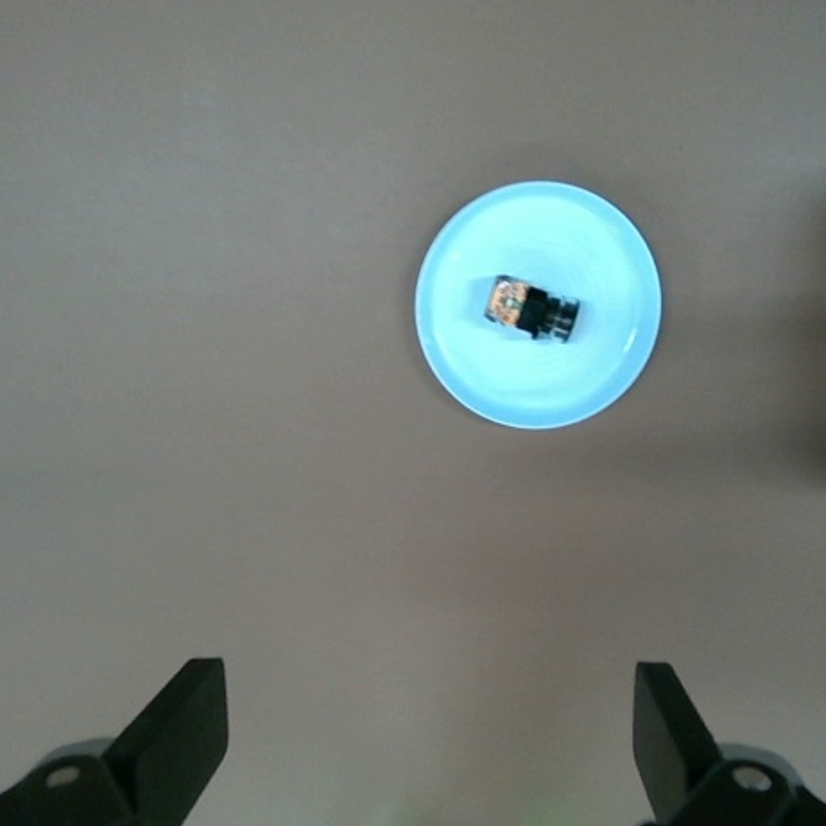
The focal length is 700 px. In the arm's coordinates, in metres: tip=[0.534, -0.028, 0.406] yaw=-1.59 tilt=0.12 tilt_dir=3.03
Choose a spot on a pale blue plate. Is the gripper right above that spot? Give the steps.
Pale blue plate: at (549, 233)
Spot straight below the gripper: (466, 408)
Error right in the image ~ 0.065 m
Error up in the image ~ 0.135 m
Image right, in the arm's axes = (cos(yaw), sin(yaw)) = (cos(-1.59), sin(-1.59)) = (-0.019, -1.000)
Image up, in the arm's axes = (-sin(yaw), cos(yaw)) = (1.000, -0.019)
Move = error right * image right + error up * image up = 0.065 * (-0.019, -1.000) + 0.135 * (1.000, -0.019) = (0.134, -0.068) m
Goal = tip + move = (0.534, -0.028) + (0.134, -0.068) = (0.668, -0.096) m
Distance to move = sqrt(0.134**2 + (-0.068)**2) = 0.150 m
Lined up (within 0.02 m)? 0.150 >= 0.02, so no
